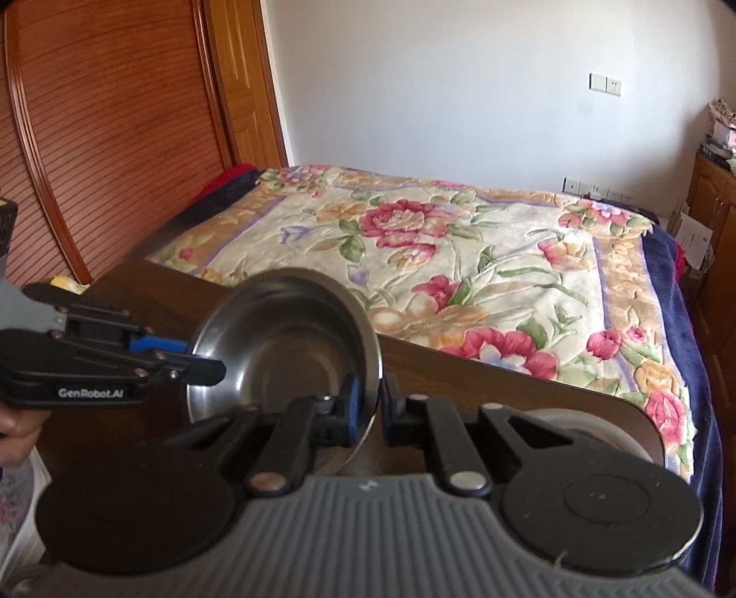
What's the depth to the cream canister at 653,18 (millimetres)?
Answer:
I don't see a cream canister.
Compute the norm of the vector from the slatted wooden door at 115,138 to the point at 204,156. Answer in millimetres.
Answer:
I get 380 mm.
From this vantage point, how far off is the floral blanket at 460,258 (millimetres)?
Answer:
Maybe 814 mm.
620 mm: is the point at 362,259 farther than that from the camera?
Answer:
yes
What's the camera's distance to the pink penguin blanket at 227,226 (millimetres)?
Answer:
I'd need a view that shows the pink penguin blanket, and this one doesn't.
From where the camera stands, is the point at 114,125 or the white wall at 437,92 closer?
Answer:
The point at 114,125 is closer to the camera.
